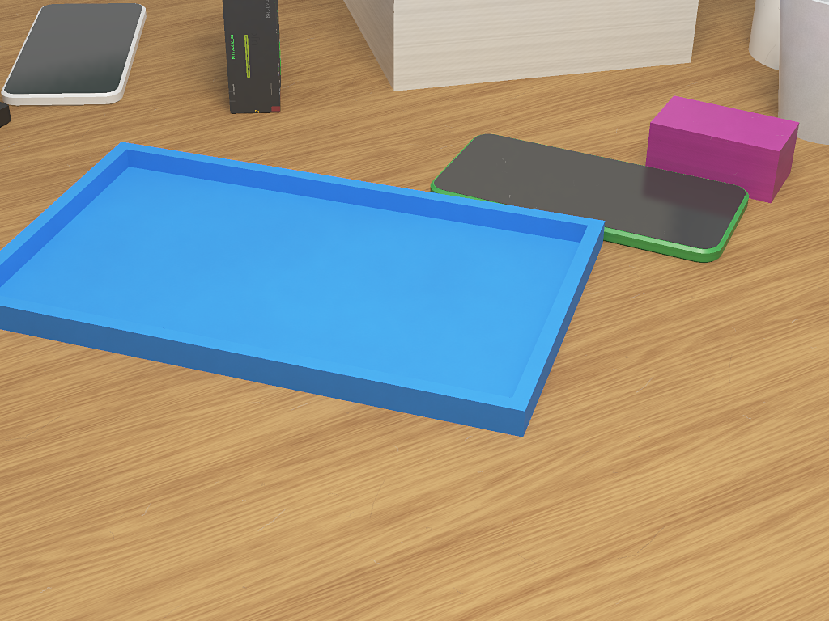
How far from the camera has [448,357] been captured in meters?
0.63

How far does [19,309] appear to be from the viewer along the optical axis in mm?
638

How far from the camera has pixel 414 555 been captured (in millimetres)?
526

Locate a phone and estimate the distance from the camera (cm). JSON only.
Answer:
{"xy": [601, 194], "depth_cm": 74.5}

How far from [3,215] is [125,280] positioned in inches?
4.06

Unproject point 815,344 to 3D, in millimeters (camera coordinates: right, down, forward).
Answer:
(186, 16, 644)

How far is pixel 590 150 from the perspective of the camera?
0.81 meters

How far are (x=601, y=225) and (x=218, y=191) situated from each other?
0.683ft

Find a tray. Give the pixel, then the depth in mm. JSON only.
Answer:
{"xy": [305, 283], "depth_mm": 679}

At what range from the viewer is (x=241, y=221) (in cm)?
72.9

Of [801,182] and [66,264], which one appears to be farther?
[801,182]

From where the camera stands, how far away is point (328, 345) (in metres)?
0.64

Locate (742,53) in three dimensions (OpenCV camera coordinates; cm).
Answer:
(21.8, -17.1, 92.6)

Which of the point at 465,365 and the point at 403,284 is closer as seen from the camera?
the point at 465,365

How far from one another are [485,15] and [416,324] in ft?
0.93

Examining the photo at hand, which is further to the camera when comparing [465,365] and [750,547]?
[465,365]

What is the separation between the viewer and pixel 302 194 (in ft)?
2.46

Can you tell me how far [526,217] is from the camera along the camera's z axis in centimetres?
71.5
